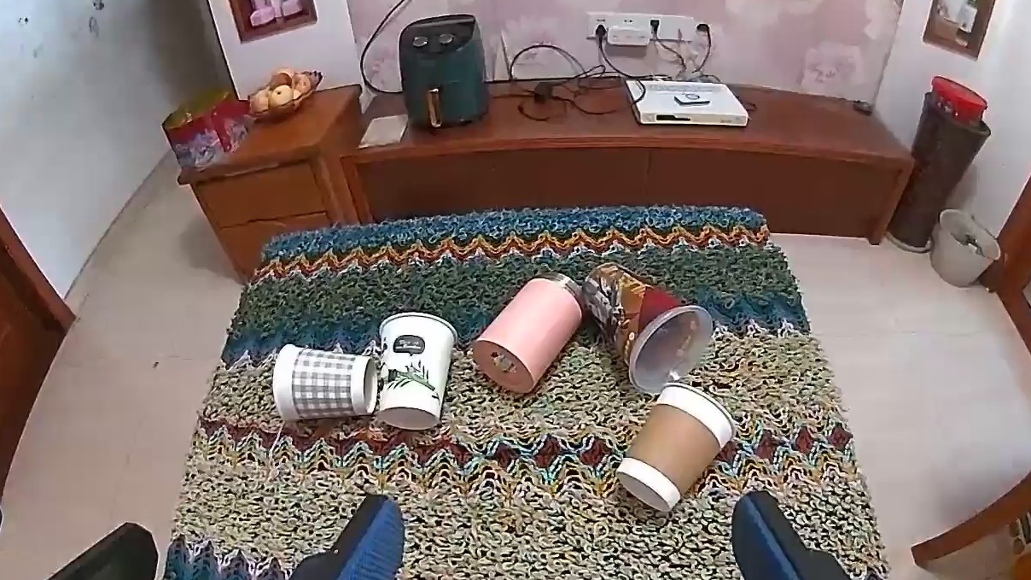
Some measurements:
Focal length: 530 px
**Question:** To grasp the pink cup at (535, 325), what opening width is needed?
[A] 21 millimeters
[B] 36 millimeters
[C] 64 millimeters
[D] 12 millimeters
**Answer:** [C] 64 millimeters

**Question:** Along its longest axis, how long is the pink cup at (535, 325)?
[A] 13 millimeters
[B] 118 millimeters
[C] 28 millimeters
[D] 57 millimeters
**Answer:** [B] 118 millimeters

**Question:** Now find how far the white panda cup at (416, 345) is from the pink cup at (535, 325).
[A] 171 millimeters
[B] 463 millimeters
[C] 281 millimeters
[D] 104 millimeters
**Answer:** [D] 104 millimeters

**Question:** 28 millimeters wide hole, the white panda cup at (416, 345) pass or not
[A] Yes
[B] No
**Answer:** [B] No

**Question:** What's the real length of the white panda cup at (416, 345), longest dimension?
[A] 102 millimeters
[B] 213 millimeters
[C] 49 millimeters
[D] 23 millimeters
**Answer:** [A] 102 millimeters

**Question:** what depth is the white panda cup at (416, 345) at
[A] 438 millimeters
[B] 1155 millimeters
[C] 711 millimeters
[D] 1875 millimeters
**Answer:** [A] 438 millimeters

